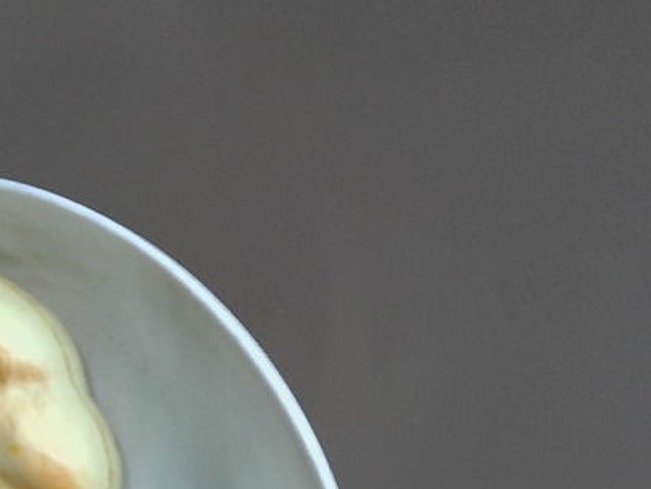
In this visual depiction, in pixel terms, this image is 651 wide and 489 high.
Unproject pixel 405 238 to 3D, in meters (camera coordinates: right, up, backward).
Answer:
(0.028, 0.002, -0.268)

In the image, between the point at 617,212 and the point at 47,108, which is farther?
the point at 47,108

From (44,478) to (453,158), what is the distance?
16.6cm

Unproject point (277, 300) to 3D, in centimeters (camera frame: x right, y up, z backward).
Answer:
(-1.8, -2.1, -28.0)

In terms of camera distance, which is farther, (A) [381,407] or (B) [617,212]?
(A) [381,407]

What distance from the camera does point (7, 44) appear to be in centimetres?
30.3

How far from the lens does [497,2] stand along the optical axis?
257 mm

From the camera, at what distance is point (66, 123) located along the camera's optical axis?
0.980 ft

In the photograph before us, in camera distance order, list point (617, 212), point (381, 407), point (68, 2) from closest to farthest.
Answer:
point (617, 212) < point (381, 407) < point (68, 2)

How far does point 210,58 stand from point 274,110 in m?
0.03

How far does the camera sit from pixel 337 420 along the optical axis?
0.28 m

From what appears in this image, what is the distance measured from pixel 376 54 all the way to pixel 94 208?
0.13 meters

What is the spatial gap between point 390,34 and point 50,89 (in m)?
0.14

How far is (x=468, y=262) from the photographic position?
26.3cm

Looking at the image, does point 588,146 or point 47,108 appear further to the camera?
point 47,108

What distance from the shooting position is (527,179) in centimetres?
25.7

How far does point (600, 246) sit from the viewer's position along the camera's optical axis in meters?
0.25

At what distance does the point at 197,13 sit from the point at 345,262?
4.32 inches

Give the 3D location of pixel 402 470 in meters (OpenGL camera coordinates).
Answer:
(0.028, -0.082, -0.272)

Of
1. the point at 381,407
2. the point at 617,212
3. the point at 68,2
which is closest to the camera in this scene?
the point at 617,212

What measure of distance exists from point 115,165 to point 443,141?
0.13 meters

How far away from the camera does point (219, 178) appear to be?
28.4 cm

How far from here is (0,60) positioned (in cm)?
30.5
